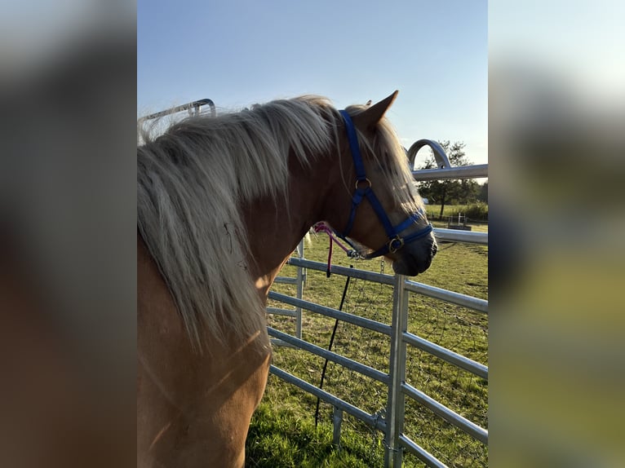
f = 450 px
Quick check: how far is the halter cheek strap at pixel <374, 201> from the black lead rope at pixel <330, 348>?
4.2 ft
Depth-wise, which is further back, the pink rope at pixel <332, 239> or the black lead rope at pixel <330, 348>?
The black lead rope
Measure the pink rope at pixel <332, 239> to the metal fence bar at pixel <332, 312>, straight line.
1.5 ft
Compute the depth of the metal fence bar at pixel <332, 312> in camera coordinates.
7.3 ft
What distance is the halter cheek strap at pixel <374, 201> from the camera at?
4.8 ft
